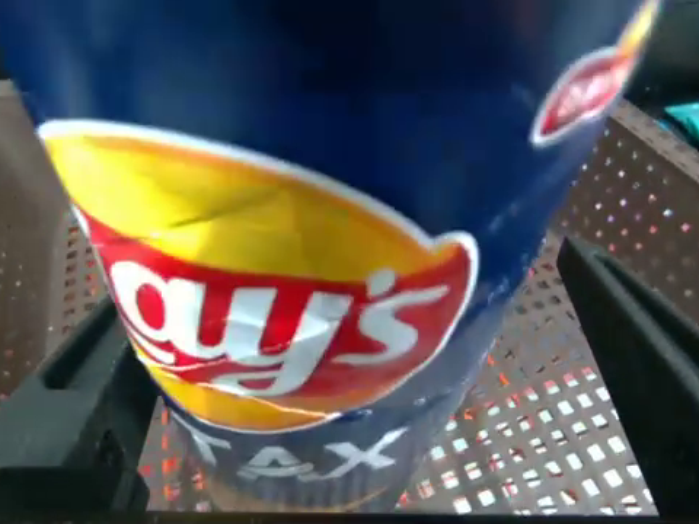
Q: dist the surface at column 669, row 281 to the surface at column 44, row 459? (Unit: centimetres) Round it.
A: 26 cm
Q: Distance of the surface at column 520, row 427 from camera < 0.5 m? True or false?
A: true
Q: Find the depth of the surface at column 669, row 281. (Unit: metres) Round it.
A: 0.24 m
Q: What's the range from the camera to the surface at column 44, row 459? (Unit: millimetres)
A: 62 mm
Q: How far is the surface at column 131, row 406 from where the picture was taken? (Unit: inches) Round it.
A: 3 in
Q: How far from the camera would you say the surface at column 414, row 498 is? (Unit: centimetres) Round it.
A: 20 cm
